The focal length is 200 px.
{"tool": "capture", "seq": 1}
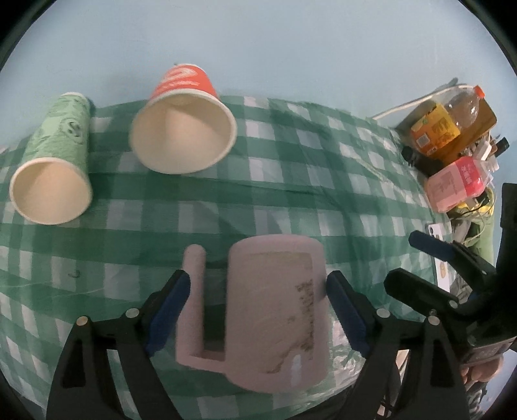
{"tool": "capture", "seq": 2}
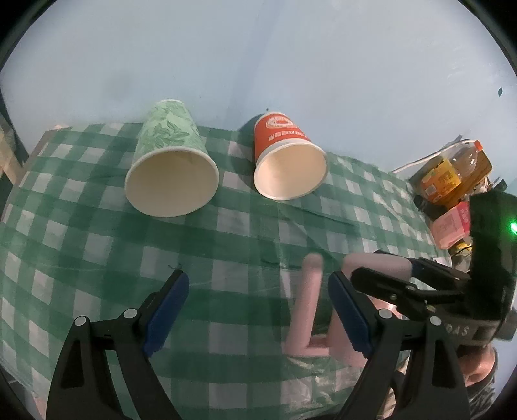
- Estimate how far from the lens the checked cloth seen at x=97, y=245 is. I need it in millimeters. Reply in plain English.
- The checked cloth seen at x=97, y=245 is at a depth of 150 mm.
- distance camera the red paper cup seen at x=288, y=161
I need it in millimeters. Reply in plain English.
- Relative to the camera, the red paper cup seen at x=288, y=161 sits at a depth of 253 mm.
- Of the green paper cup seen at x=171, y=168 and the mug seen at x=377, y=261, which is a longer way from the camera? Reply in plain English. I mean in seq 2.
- Between the green paper cup seen at x=171, y=168 and the mug seen at x=377, y=261, the object deeper in the scene is the green paper cup.
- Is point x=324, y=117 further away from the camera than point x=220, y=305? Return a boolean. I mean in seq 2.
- true
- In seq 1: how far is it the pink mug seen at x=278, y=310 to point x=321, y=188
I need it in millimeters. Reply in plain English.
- Point x=321, y=188 lies at a distance from the pink mug seen at x=278, y=310 of about 162 mm.
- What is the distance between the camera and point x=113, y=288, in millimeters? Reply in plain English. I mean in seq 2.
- Point x=113, y=288 is at a depth of 140 mm.
